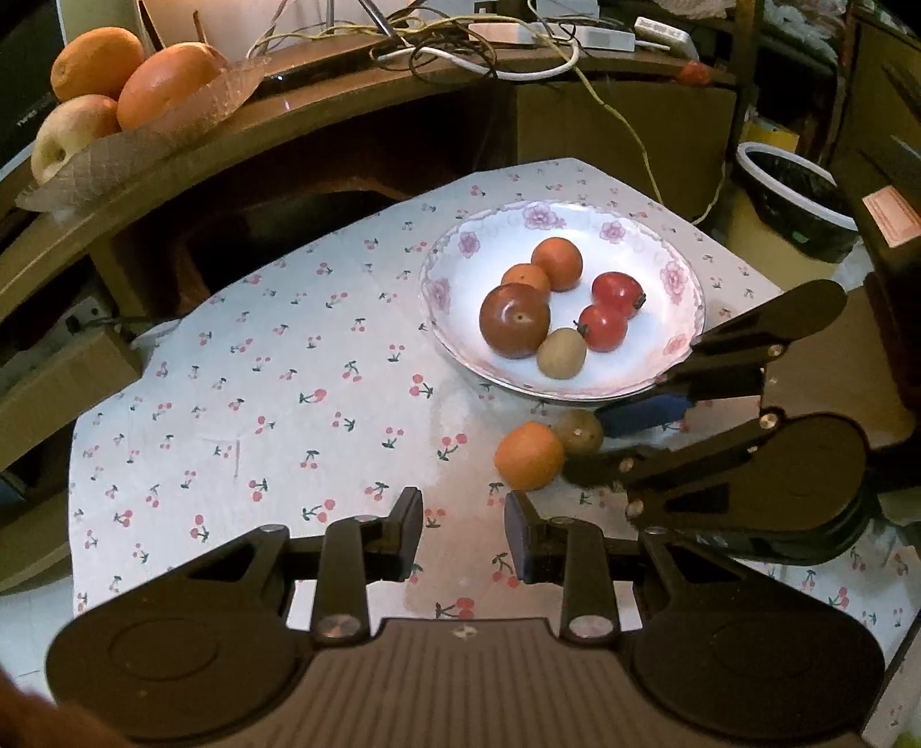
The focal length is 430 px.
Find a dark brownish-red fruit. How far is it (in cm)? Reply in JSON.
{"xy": [513, 312], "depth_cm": 22.8}
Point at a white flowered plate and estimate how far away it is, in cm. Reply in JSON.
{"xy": [468, 260], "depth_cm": 29.4}
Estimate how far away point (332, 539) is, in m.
0.097
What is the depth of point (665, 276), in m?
0.269
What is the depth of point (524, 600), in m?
0.183
